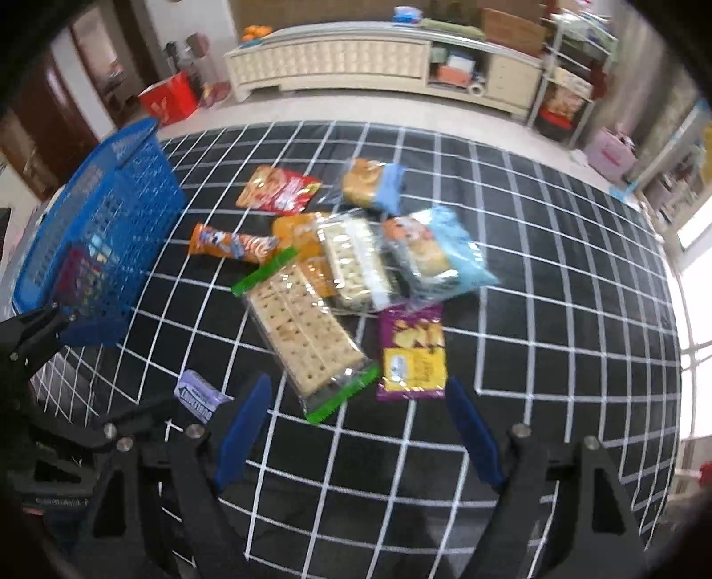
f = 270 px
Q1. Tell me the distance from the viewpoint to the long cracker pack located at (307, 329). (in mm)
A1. Approximately 202 mm.

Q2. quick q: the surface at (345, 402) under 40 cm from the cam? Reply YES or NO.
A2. YES.

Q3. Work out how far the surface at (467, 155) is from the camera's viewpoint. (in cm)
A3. Approximately 29.8 cm.

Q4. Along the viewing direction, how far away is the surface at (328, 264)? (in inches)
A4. Approximately 9.1 in.

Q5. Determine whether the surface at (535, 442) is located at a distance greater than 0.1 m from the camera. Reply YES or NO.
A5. NO.

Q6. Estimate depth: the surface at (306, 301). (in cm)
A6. Approximately 21.1 cm.

